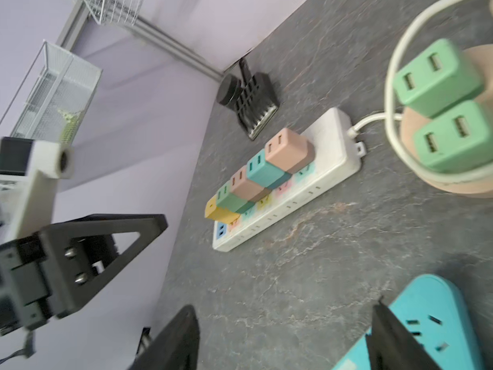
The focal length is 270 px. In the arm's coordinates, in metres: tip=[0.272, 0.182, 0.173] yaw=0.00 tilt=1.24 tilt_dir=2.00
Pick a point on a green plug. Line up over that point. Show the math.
Green plug: at (464, 138)
Where the gripper would land: (443, 339)
Gap right in the image ≈ 0.057 m
Gap up in the image ≈ 0.088 m
Image right, in the arm's axes = (cos(yaw), sin(yaw)) = (cos(0.00), sin(0.00)) = (1.000, 0.000)
Image up, in the arm's axes = (-sin(yaw), cos(yaw)) = (0.000, 1.000)
Move = gap right × image right + gap up × image up = 0.057 × (1.000, 0.000) + 0.088 × (0.000, 1.000) = (0.057, 0.088) m
Goal = tip + move = (0.272, 0.182) + (0.057, 0.088) = (0.329, 0.270) m
Distance to move = √(0.057² + 0.088²) = 0.105 m
Lined up before moving (within 0.02 m)? 0.105 ≥ 0.02, so no
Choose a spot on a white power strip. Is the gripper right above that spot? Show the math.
White power strip: at (339, 151)
Where the gripper would land: (443, 339)
Gap right in the image ≈ -0.057 m
Gap up in the image ≈ 0.163 m
Image right, in the arm's axes = (cos(yaw), sin(yaw)) = (cos(0.00), sin(0.00)) = (1.000, 0.000)
Image up, in the arm's axes = (-sin(yaw), cos(yaw)) = (0.000, 1.000)
Move = gap right × image right + gap up × image up = -0.057 × (1.000, 0.000) + 0.163 × (0.000, 1.000) = (-0.057, 0.163) m
Goal = tip + move = (0.272, 0.182) + (-0.057, 0.163) = (0.215, 0.345) m
Distance to move = √((-0.057)² + 0.163²) = 0.173 m
Lined up (within 0.02 m)? 0.173 ≥ 0.02, so no
